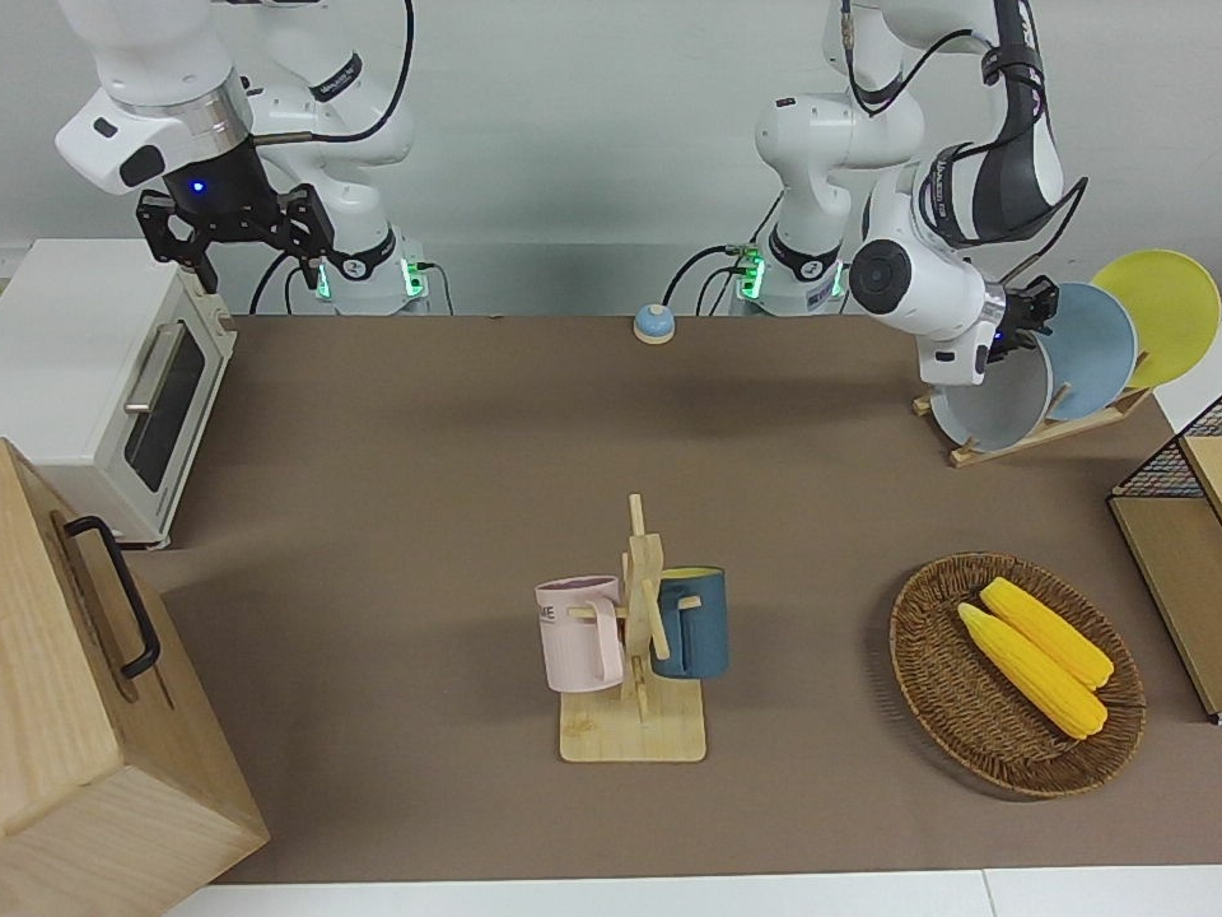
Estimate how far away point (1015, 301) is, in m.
0.878
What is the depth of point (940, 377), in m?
0.876
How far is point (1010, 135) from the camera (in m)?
0.716
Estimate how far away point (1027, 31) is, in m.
0.740
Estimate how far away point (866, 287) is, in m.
0.782
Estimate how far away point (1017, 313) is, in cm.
87.7
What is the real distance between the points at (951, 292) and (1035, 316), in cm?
24.8
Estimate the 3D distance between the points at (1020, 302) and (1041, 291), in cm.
4.2
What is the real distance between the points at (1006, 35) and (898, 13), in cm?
12.4
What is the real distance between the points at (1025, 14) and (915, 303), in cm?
29.2
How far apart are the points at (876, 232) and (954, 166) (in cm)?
8.9
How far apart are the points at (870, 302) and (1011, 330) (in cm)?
22.1
